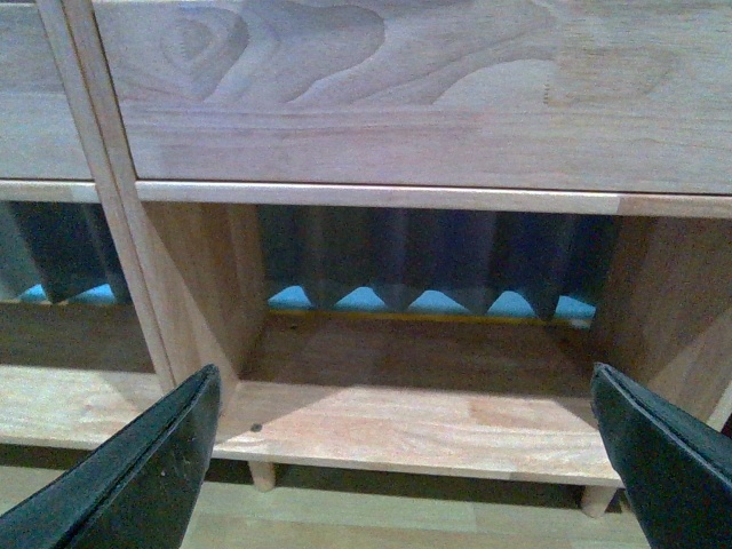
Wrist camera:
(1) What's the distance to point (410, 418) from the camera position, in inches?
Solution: 24.2
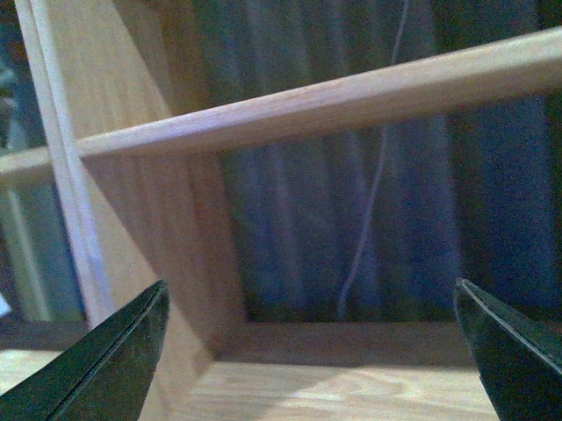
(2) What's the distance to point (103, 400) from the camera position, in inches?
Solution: 2.7
